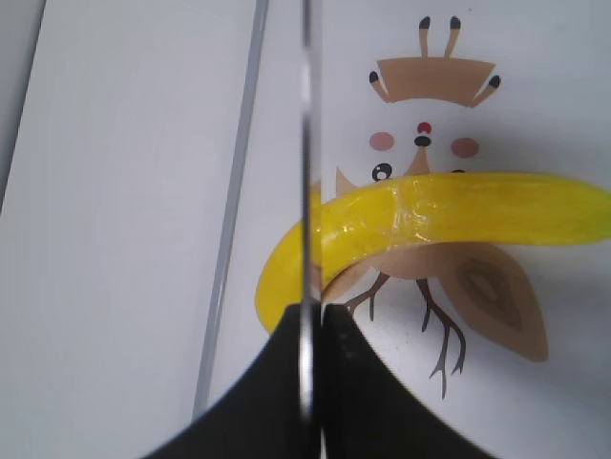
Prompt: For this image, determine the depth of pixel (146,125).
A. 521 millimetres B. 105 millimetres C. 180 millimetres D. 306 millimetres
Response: D

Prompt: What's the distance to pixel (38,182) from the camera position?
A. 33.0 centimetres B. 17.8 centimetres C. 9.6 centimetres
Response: A

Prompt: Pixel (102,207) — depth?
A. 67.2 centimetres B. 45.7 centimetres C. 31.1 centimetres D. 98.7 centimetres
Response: C

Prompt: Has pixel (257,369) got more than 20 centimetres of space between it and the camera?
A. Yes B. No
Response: B

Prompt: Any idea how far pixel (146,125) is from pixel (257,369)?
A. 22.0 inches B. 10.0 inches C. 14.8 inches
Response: B

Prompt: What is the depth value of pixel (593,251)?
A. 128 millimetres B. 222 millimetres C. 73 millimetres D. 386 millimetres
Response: B

